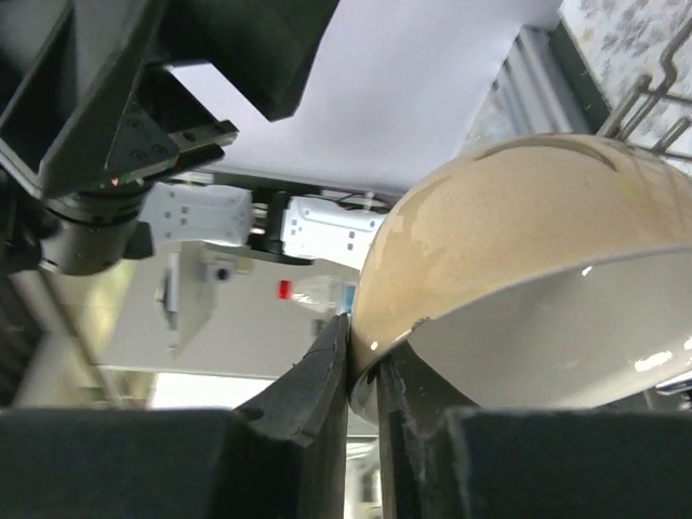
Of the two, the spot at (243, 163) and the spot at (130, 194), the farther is the spot at (243, 163).
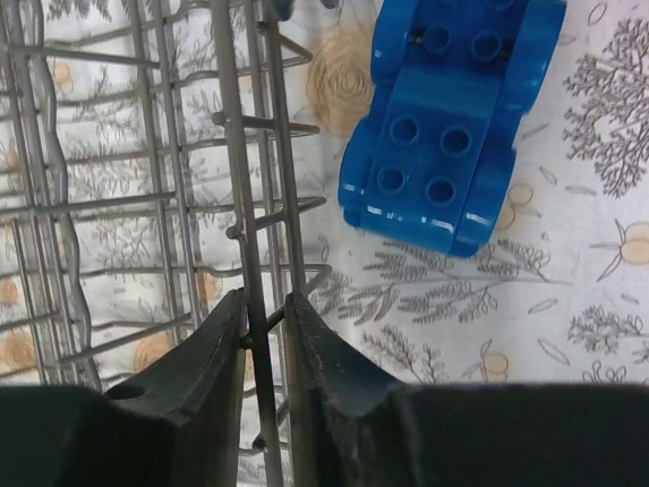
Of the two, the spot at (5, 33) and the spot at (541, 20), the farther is the spot at (5, 33).
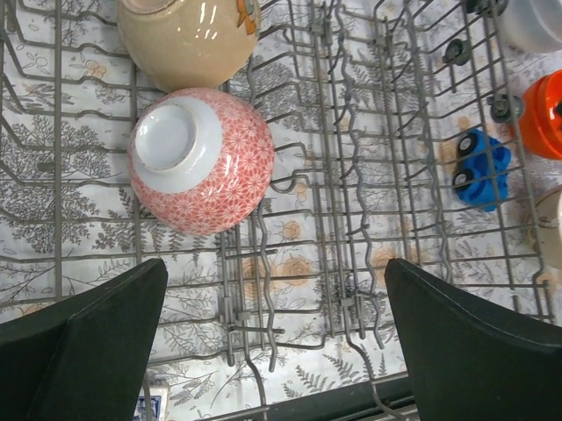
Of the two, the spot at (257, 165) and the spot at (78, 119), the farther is the spot at (78, 119).
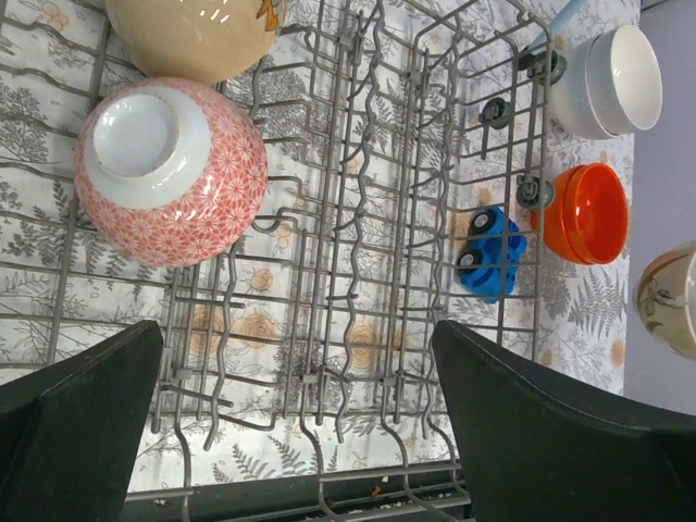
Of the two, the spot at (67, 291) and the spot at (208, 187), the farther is the spot at (67, 291).
